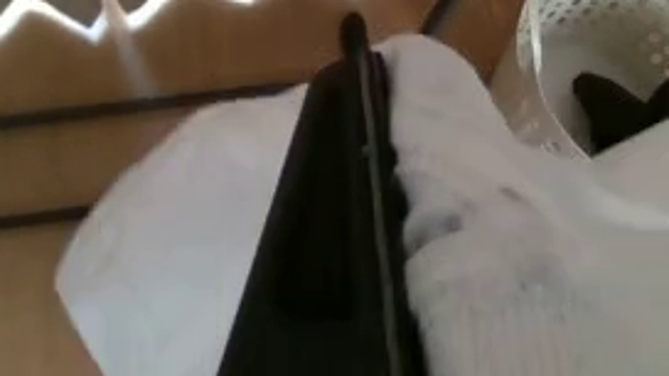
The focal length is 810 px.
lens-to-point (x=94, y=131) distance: 129cm
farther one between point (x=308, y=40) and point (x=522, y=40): point (x=308, y=40)
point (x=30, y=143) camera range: 127cm
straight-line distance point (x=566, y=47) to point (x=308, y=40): 45cm
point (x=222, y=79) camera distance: 134cm
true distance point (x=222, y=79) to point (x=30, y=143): 32cm
